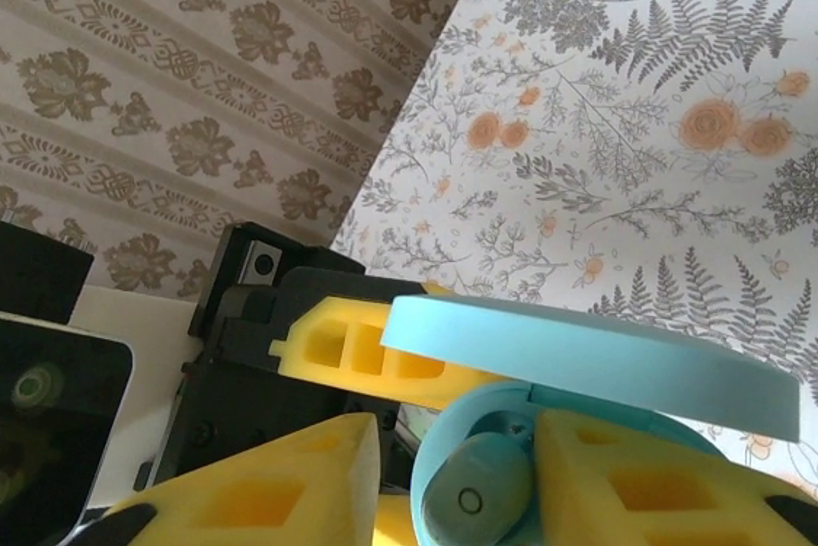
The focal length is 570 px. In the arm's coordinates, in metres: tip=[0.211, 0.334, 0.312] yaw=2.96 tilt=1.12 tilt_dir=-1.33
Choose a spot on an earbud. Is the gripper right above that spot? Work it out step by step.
Earbud: at (476, 505)
Spot straight below the gripper: (458, 437)
Gap right in the picture ≈ 0.004 m
Gap up in the picture ≈ -0.010 m
Picture right, in the arm's axes = (cos(yaw), sin(yaw)) = (cos(2.96), sin(2.96)) = (-0.984, 0.181)
Picture up, in the arm's axes = (-sin(yaw), cos(yaw)) = (-0.181, -0.984)
Move = gap right × picture right + gap up × picture up = 0.004 × (-0.984, 0.181) + (-0.010) × (-0.181, -0.984) = (-0.002, 0.011) m
Target = tip + move = (0.211, 0.334) + (-0.002, 0.011) = (0.209, 0.345) m
Length of the move = √((-0.002)² + 0.011²) = 0.011 m
Lined up (within 0.02 m)? 0.011 < 0.02, so yes
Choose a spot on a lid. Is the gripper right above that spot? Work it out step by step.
Lid: at (593, 360)
Spot straight below the gripper: (458, 437)
Gap right in the picture ≈ 0.033 m
Gap up in the picture ≈ 0.002 m
Picture right, in the arm's axes = (cos(yaw), sin(yaw)) = (cos(2.96), sin(2.96)) = (-0.984, 0.181)
Picture up, in the arm's axes = (-sin(yaw), cos(yaw)) = (-0.181, -0.984)
Move = gap right × picture right + gap up × picture up = 0.033 × (-0.984, 0.181) + 0.002 × (-0.181, -0.984) = (-0.033, 0.004) m
Target = tip + move = (0.211, 0.334) + (-0.033, 0.004) = (0.178, 0.338) m
Length of the move = √((-0.033)² + 0.004²) = 0.033 m
Lined up (within 0.02 m)? 0.033 ≥ 0.02, so no
